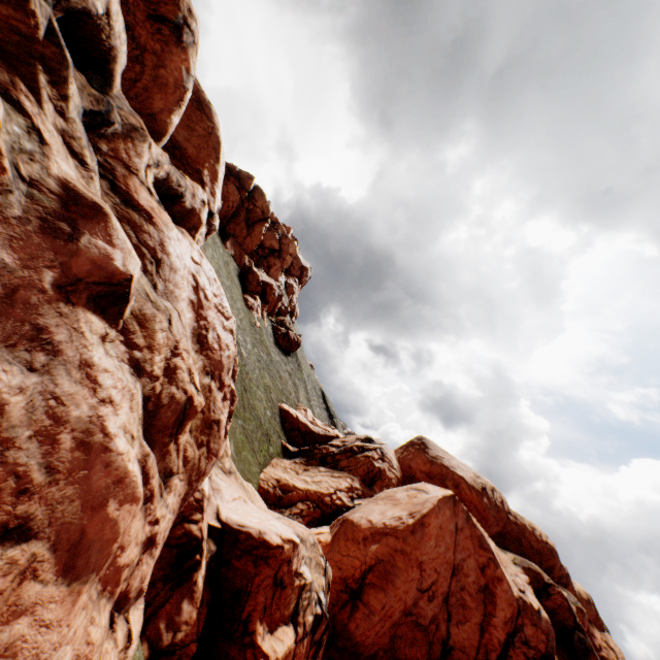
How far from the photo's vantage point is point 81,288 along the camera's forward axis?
3.07 m

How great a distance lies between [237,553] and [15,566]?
971 centimetres

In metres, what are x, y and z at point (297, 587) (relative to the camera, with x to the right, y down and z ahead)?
(-1.21, 9.55, 12.25)

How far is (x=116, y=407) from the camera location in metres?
3.39

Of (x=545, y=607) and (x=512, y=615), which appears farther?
(x=545, y=607)

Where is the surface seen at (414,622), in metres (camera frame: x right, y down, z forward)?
(5.38, 18.72, 21.12)

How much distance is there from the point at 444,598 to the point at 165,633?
2198 cm

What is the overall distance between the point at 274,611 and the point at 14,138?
13894 millimetres

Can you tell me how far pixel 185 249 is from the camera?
5.22 m

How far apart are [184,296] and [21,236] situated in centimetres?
247

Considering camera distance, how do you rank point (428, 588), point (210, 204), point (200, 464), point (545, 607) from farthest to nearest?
1. point (545, 607)
2. point (428, 588)
3. point (210, 204)
4. point (200, 464)

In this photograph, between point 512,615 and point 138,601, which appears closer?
point 138,601

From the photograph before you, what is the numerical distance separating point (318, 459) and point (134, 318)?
37.1 metres

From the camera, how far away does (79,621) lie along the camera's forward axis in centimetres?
312

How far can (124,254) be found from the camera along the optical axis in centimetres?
335

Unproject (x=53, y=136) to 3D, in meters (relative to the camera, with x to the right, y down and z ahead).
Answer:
(-2.50, -1.75, 2.98)

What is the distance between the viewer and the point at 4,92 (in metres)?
2.60

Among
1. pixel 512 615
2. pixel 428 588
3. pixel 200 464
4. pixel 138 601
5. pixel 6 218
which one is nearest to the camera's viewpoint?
pixel 6 218

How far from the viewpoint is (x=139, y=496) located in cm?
361

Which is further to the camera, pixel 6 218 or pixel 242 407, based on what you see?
pixel 242 407

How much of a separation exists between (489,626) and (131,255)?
32696mm

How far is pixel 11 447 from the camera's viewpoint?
2.50 m

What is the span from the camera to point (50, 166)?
114 inches
